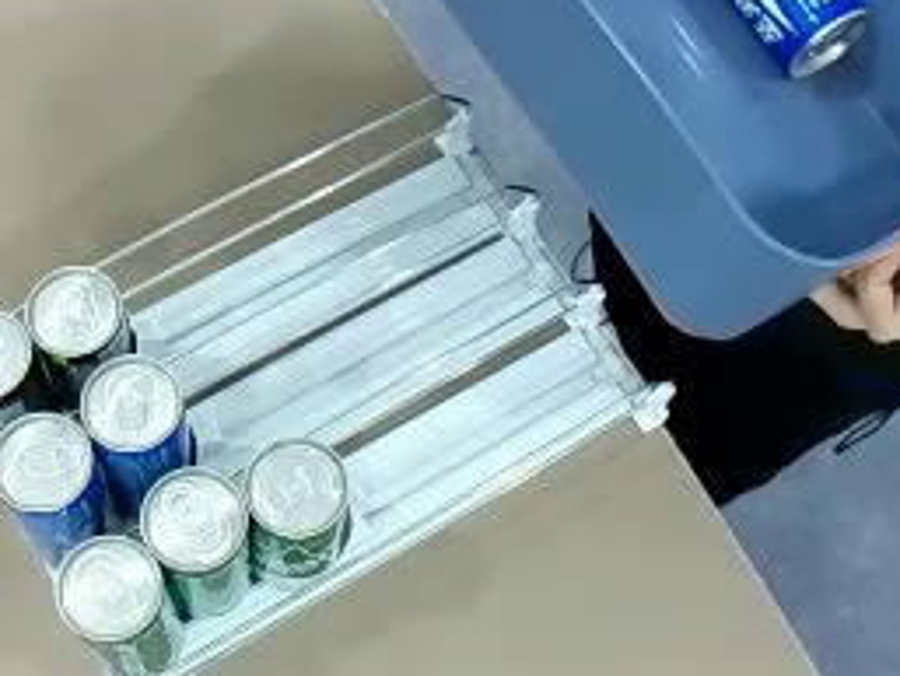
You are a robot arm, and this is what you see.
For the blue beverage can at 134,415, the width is 0.05 m.
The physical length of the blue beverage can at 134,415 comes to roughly 0.06 m.
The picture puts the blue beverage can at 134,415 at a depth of 0.62 m.
